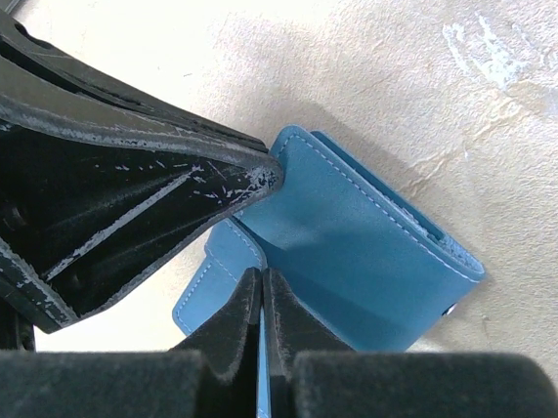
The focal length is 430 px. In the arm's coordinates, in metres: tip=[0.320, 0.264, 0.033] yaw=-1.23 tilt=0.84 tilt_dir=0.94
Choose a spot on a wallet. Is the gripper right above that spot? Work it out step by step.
Wallet: at (378, 271)
Going straight down, the gripper lands at: (295, 259)
Error right in the picture ≈ 0.038 m
Error up in the picture ≈ 0.006 m, ignoring height (the point only appears below the landing spot because of the viewpoint)
Picture right, in the arm's axes = (cos(yaw), sin(yaw)) = (cos(-1.23), sin(-1.23)) = (0.334, -0.942)
Picture up, in the arm's axes = (-sin(yaw), cos(yaw)) = (0.942, 0.334)
Move = error right × picture right + error up × picture up = 0.038 × (0.334, -0.942) + 0.006 × (0.942, 0.334) = (0.018, -0.034) m
Target = tip + move = (0.320, 0.264) + (0.018, -0.034) = (0.338, 0.230) m
Length of the move = √(0.018² + (-0.034)²) = 0.038 m
Lined up (within 0.02 m)? 0.038 ≥ 0.02, so no
